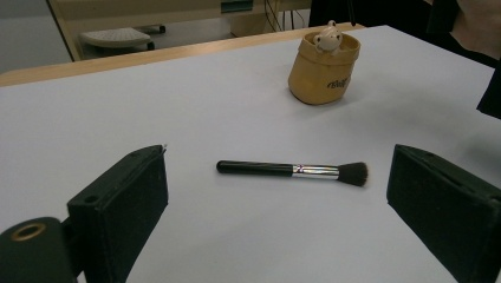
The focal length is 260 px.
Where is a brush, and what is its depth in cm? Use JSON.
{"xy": [292, 171], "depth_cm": 25.1}
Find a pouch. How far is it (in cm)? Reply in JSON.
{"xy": [321, 71], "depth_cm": 31.9}
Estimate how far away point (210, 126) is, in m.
0.305
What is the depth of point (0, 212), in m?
0.207
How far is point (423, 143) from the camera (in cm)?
31.1
